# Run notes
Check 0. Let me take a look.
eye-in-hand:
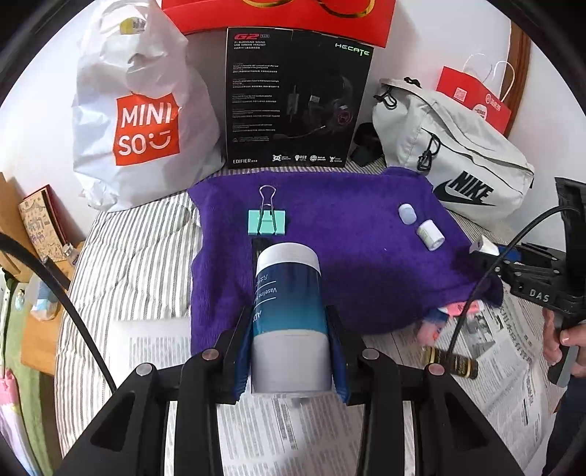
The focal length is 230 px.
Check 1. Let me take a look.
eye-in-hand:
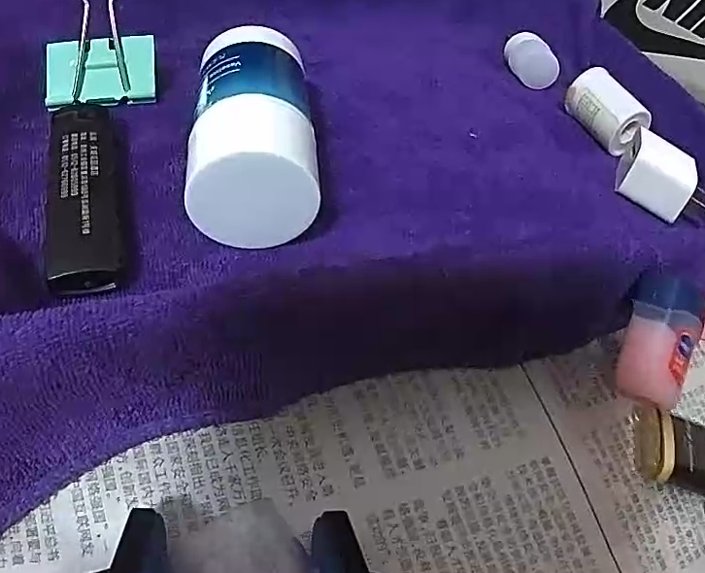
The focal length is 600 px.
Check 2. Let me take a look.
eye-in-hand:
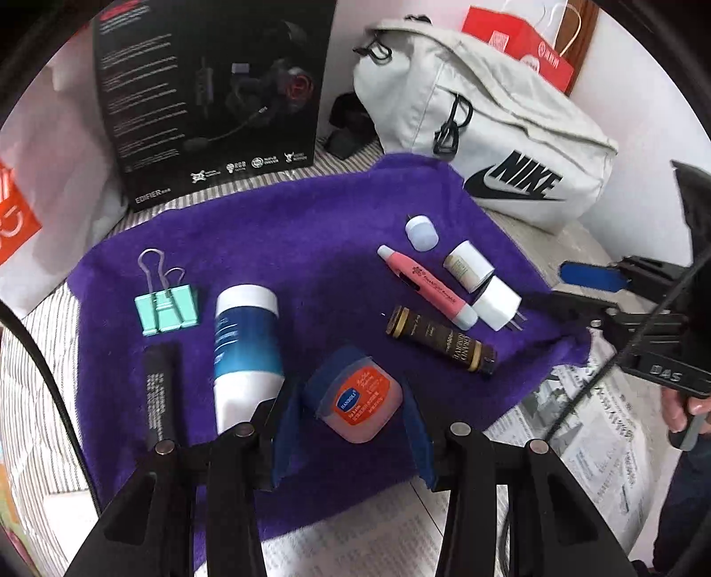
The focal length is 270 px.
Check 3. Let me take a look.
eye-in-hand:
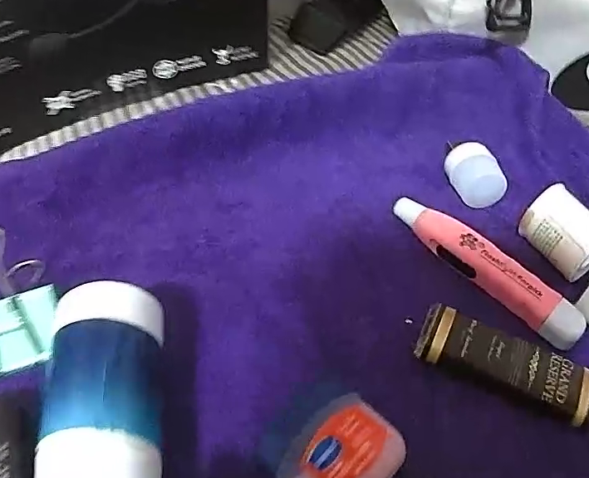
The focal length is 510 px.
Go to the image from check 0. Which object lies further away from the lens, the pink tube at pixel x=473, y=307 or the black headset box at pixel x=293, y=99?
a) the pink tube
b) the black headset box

b) the black headset box

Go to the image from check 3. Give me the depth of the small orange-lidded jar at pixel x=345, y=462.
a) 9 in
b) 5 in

b) 5 in

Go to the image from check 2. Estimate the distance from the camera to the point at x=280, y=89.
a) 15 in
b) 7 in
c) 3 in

b) 7 in

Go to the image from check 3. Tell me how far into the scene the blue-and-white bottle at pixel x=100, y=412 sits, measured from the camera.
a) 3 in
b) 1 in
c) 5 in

c) 5 in

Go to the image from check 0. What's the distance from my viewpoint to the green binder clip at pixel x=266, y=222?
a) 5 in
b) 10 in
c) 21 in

b) 10 in

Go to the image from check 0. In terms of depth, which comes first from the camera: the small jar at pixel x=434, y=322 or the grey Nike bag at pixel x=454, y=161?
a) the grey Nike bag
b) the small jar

b) the small jar

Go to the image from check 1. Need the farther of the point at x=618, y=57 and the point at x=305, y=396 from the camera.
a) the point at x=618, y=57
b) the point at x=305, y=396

a) the point at x=618, y=57

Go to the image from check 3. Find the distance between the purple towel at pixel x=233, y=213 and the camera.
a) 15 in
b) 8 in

b) 8 in

